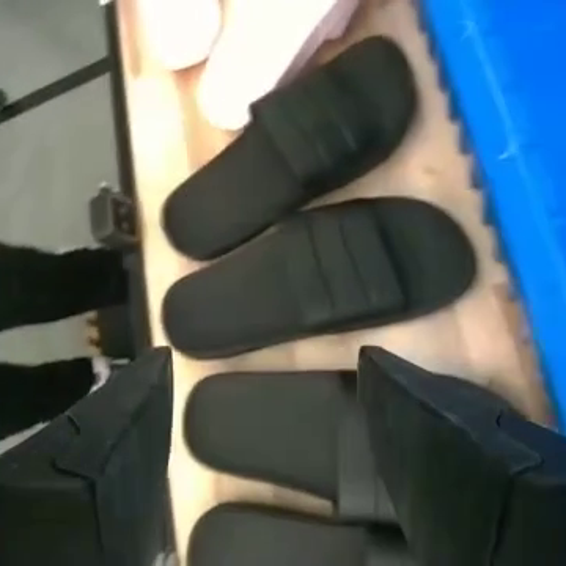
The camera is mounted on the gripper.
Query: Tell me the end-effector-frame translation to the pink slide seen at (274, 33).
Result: You'd move 0.030 meters right, 0.101 meters up and 0.415 meters forward.
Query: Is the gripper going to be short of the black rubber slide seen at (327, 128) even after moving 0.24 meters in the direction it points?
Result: Yep.
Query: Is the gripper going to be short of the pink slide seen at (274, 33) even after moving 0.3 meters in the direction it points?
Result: Yep.
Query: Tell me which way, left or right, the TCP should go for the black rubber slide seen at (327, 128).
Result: The answer is right.
